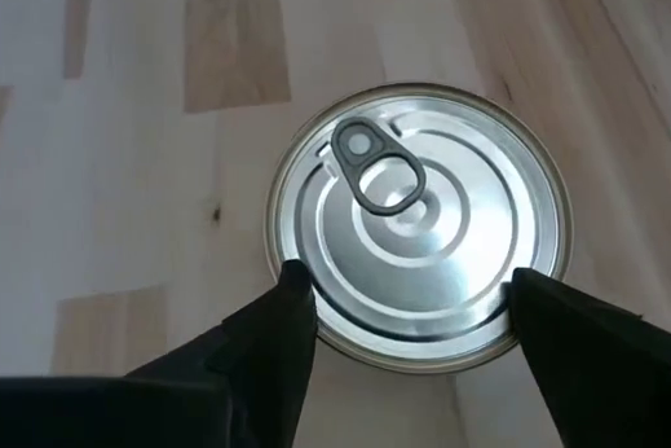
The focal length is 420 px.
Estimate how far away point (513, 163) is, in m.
0.113
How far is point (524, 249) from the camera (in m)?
0.106
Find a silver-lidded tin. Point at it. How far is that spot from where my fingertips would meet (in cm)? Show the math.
Where the fingertips would meet: pixel (422, 290), depth ~ 10.9 cm
Silver-lidded tin: pixel (413, 267), depth ~ 10.5 cm
Ahead = object depth - fingertip depth = 10.5 - 10.9 = -0.4 cm
Right of the fingertips ~ -0.3 cm
Down from the fingertips ~ -0.6 cm
Total distance = sqrt(ahead**2 + right**2 + down**2) = sqrt((-0.4)**2 + (-0.3)**2 + (-0.6)**2) = 0.8 cm
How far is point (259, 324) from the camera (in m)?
0.075
